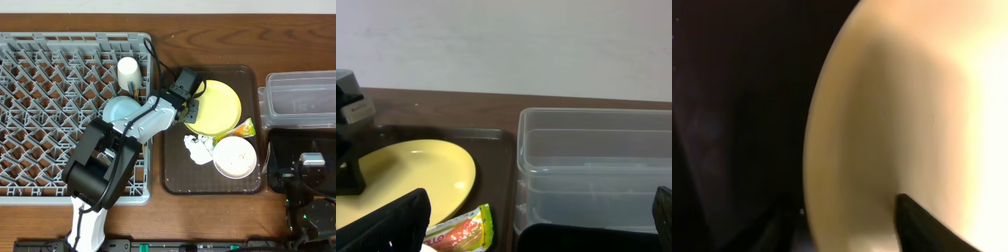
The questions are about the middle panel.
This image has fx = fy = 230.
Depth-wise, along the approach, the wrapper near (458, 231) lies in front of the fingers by 10.7 cm.
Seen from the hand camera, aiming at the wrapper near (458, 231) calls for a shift down.
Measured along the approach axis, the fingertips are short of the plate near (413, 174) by 20.3 cm.
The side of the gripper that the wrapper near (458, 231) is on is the left.
